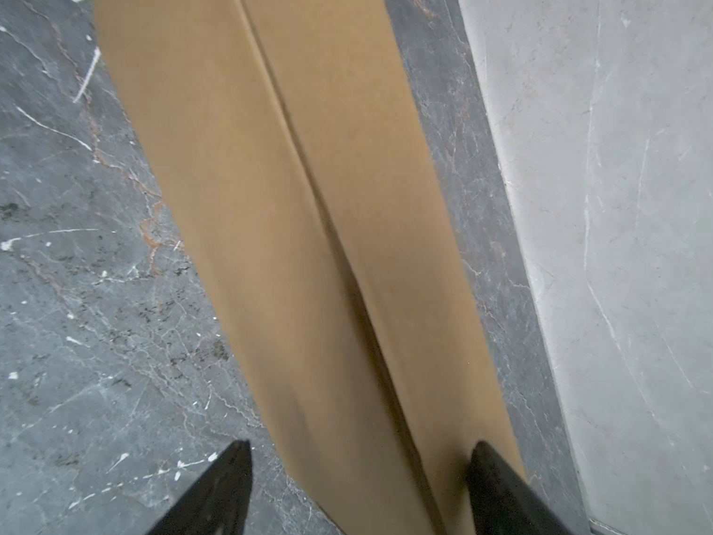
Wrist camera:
Operator: Distance, please: fingertips to the cardboard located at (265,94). Use a full sentence.
Robot: Distance from the claw tips to the cardboard is estimated at 3.7in.
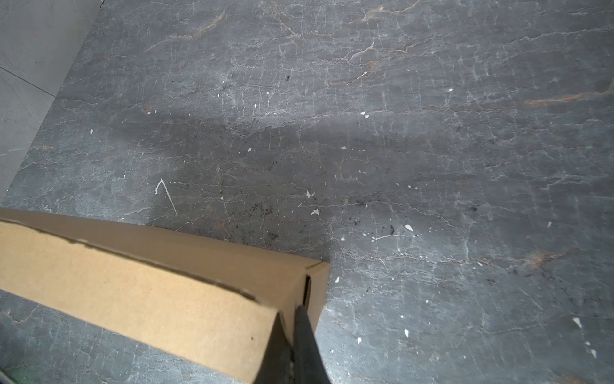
Operator: Distance, please: fingertips to the cardboard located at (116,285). Use a full sentence.
Robot: Distance from the claw tips to the cardboard is estimated at 3.1in.
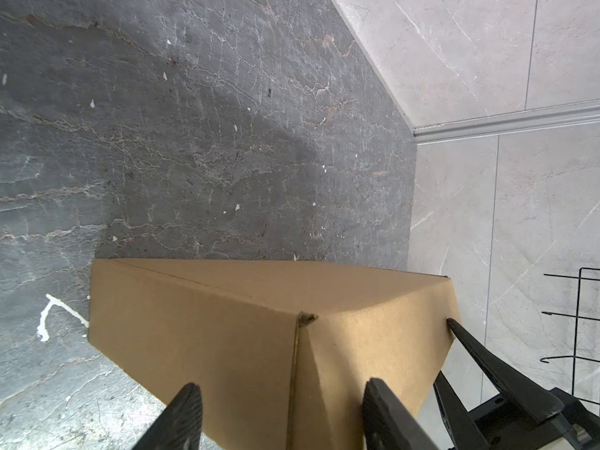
Operator: Distance, please: fingertips to the cardboard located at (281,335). Use a full sentence.
Robot: Distance from the claw tips to the cardboard is estimated at 1.0in.
